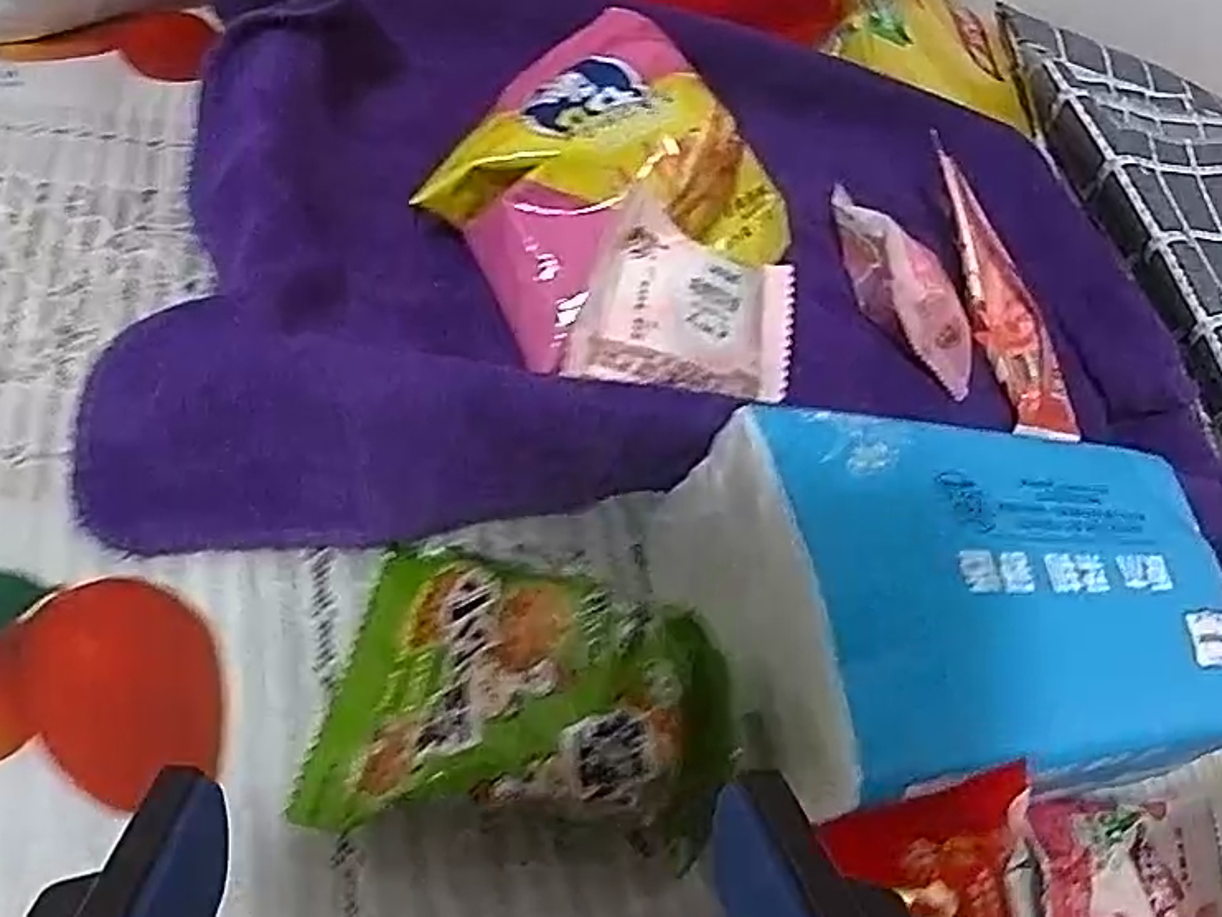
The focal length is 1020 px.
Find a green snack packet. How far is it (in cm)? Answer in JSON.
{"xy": [492, 681], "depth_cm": 17.6}
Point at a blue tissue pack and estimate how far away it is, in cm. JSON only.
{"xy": [922, 607], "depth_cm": 18.2}
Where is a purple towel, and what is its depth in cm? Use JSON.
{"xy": [345, 391], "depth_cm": 20.4}
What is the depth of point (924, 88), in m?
0.387
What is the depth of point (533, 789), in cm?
17.0
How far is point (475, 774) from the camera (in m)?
0.170
